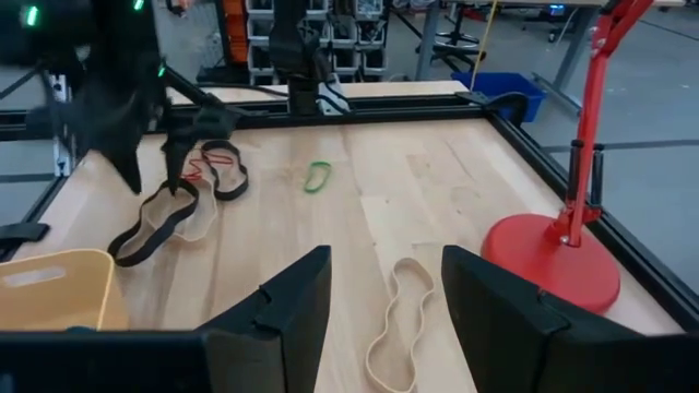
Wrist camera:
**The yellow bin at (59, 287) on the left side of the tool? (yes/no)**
yes

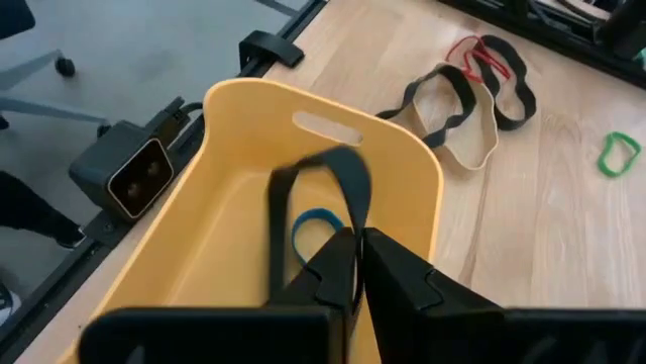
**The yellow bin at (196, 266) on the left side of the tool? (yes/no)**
yes

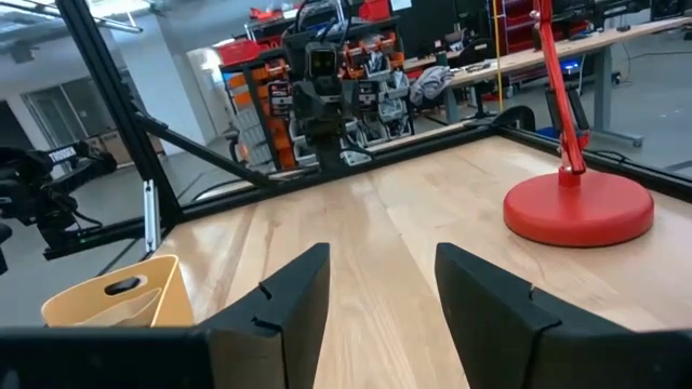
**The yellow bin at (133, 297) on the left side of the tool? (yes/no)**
yes

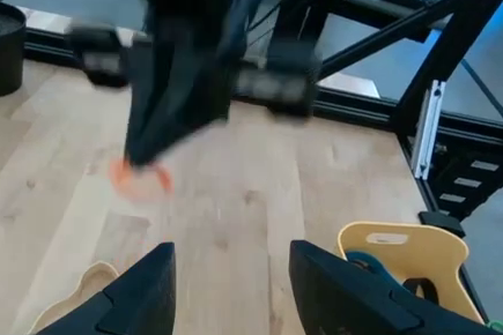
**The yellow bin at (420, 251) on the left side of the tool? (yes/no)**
no

